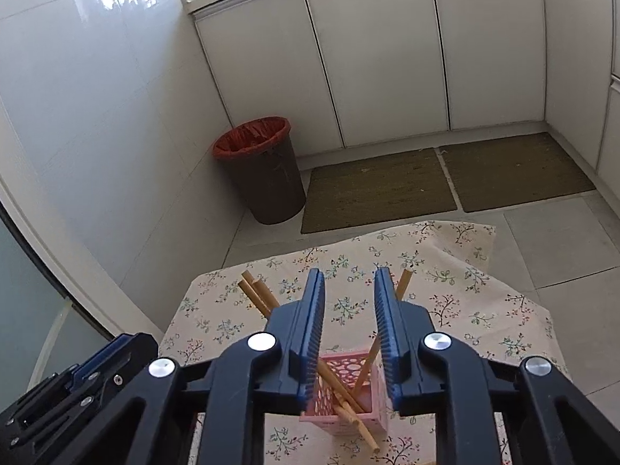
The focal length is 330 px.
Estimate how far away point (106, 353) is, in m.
0.13
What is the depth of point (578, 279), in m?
0.66
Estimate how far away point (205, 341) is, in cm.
46.7
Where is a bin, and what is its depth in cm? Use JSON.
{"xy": [256, 156], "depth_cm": 93.2}
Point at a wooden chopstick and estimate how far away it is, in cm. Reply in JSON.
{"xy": [362, 377], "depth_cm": 29.4}
